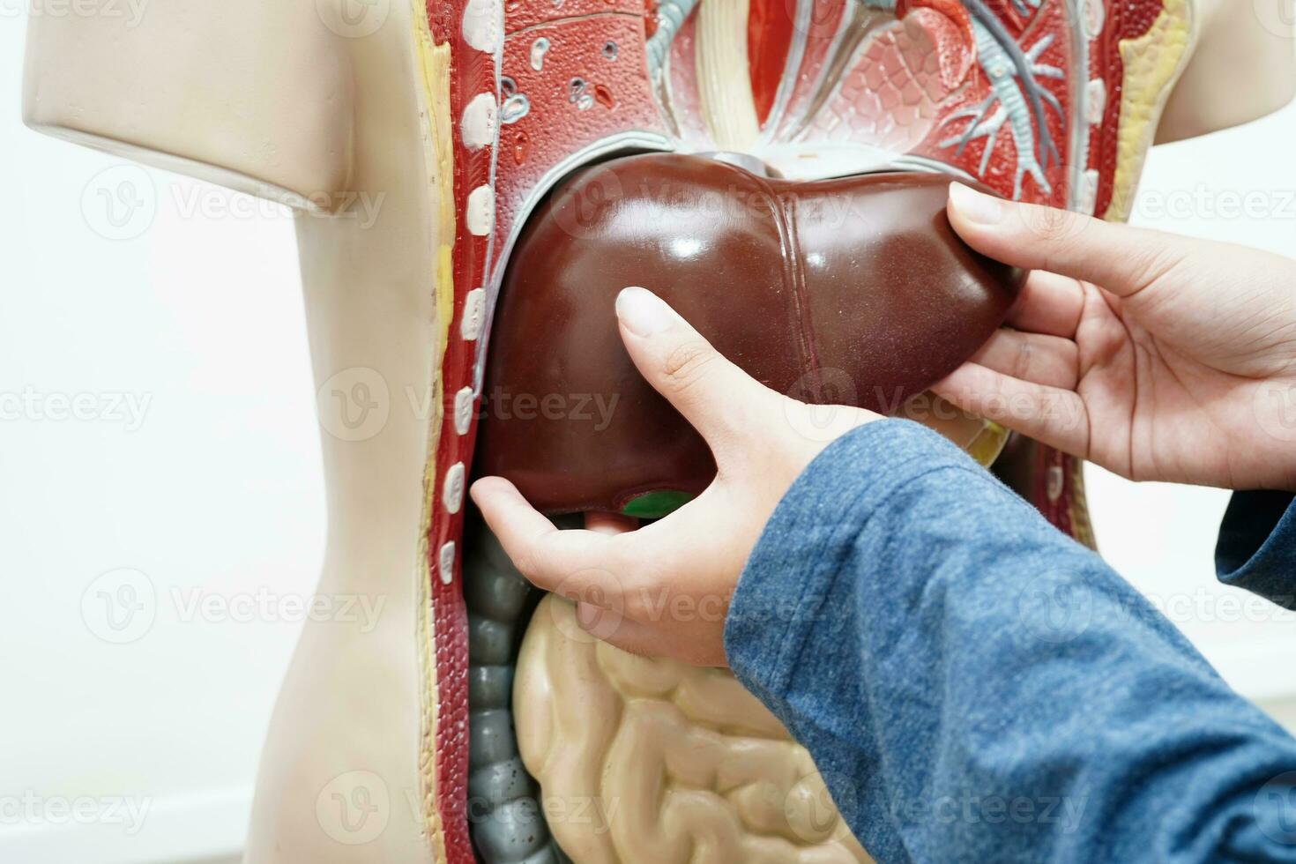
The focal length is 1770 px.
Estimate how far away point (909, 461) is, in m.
0.545
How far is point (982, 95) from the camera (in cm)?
69.0
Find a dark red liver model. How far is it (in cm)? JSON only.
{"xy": [739, 294], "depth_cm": 61.4}
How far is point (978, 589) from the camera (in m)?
0.512
